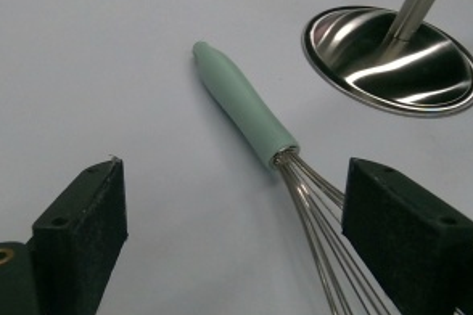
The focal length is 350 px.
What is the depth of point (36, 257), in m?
0.068
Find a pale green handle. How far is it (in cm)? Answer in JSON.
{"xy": [269, 137], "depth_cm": 19.3}
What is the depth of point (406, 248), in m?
0.077
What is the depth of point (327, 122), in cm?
24.1
